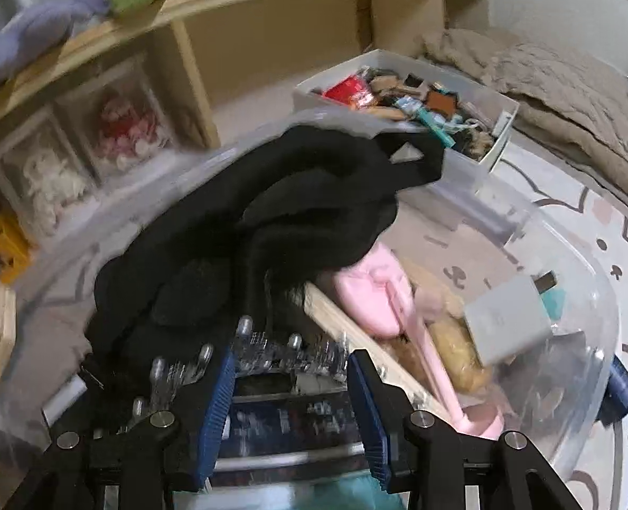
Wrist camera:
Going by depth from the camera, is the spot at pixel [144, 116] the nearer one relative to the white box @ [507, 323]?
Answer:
No.
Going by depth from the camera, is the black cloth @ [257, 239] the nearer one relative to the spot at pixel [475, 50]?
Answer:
Yes.
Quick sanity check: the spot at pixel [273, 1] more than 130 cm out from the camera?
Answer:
No.
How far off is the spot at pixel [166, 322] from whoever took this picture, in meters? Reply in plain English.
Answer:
The range from the camera to the spot at pixel [166, 322] is 0.147 m.
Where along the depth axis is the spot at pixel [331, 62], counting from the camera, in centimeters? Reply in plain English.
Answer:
The z-distance from the camera to the spot at pixel [331, 62] is 83.1 cm.
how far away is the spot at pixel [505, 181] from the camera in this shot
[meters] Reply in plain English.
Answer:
The camera sees the spot at pixel [505, 181] at a depth of 0.485 m.
